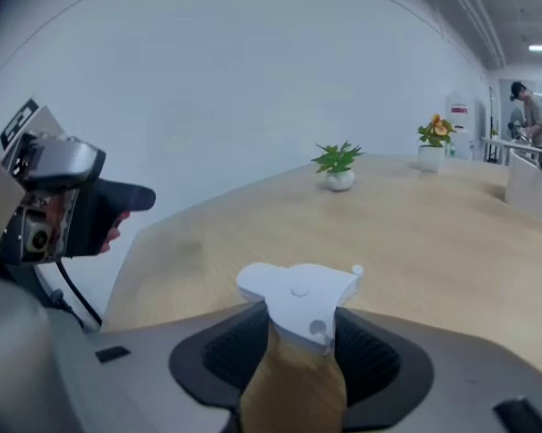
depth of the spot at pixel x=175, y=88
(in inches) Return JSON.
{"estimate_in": 25.5}
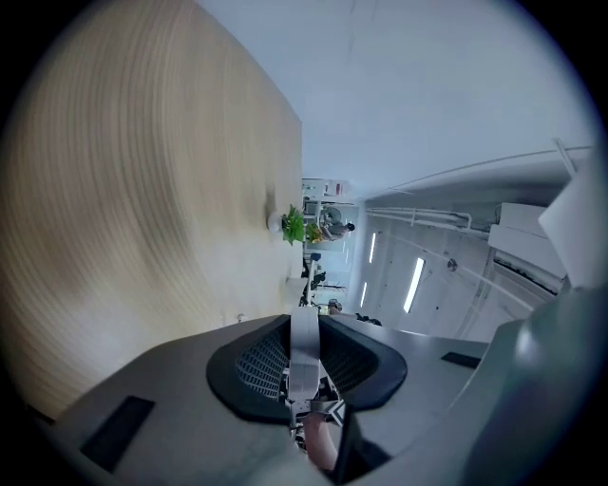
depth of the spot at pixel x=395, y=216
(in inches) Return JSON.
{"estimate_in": 141.4}
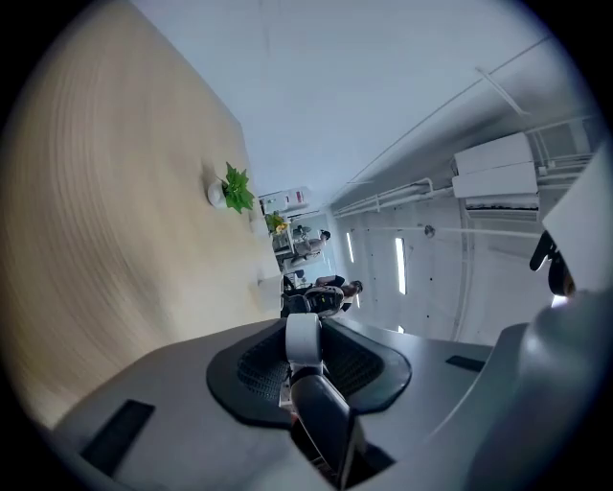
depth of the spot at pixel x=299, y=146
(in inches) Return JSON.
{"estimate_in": 45.2}
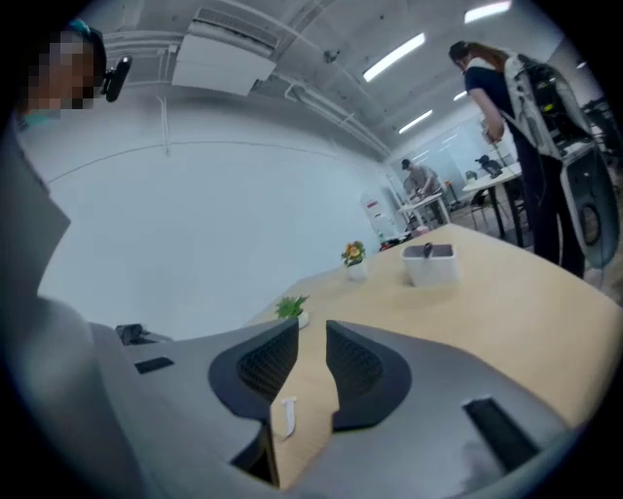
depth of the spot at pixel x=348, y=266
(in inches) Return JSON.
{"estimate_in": 21.6}
